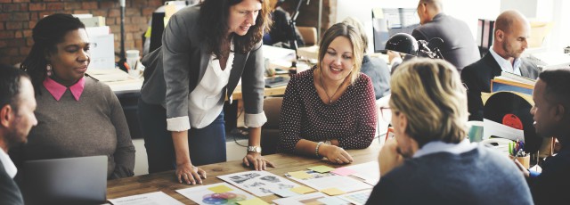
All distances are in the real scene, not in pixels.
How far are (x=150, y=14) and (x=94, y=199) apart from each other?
5.34 meters

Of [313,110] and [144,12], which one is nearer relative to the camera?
[313,110]

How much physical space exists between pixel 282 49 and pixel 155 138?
265 centimetres

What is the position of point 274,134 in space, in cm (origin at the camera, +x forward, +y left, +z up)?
(297, 5, -14)

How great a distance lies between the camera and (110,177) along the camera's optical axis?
2.35m

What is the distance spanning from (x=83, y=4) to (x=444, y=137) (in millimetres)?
5828

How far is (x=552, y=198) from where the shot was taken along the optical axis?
174cm

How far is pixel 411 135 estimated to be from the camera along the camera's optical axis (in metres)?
1.43

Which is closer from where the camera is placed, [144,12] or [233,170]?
[233,170]

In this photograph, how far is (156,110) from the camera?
252 cm

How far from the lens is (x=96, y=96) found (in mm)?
2365

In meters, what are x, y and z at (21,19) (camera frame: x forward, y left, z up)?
(6.46, 2.58, 0.82)

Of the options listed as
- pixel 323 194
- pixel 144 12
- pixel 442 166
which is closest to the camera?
pixel 442 166

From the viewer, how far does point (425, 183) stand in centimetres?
132

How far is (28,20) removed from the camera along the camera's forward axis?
21.3ft

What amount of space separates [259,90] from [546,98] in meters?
1.02

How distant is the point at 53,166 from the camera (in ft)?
5.96

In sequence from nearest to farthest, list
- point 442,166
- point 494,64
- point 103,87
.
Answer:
point 442,166
point 103,87
point 494,64

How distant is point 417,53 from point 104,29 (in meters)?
2.54

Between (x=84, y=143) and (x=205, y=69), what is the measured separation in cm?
50

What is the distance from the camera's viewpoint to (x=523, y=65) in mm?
3832

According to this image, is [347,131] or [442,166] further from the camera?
[347,131]

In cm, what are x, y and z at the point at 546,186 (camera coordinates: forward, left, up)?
(175, -70, -22)
